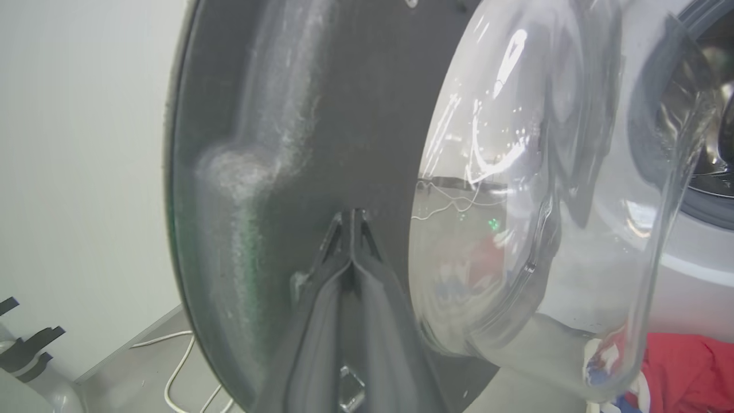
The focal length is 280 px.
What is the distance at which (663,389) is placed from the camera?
1.200 ft

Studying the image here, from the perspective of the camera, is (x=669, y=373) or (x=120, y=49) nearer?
(x=669, y=373)

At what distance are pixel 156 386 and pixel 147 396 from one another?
0.070 ft

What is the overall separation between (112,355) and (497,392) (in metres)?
0.778

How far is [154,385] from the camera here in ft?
1.832

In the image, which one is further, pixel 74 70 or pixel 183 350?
pixel 183 350

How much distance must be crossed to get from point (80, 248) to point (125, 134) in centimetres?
21.8

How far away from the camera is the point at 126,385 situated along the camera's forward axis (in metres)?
0.559

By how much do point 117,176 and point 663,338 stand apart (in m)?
0.940

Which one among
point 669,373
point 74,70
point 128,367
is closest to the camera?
point 669,373

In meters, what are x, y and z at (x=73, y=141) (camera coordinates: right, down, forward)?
(-0.513, -0.102, 0.471)

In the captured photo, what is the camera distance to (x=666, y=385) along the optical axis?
365 millimetres

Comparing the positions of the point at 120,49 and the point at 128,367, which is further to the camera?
the point at 128,367

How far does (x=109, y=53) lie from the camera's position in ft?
1.538

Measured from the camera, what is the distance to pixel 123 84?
19.29 inches

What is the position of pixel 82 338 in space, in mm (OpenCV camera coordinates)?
(-537, 265, 507)

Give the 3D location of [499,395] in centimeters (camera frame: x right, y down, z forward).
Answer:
(25.4, 37.0, 51.5)

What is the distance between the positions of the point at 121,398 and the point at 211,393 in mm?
187

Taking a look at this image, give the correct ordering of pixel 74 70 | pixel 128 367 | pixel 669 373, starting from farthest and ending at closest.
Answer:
pixel 128 367 → pixel 74 70 → pixel 669 373

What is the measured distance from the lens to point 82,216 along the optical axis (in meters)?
0.471

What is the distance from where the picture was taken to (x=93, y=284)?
0.504 m

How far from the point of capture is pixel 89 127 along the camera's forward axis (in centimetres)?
47.2

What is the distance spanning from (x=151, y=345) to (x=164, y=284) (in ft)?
0.576
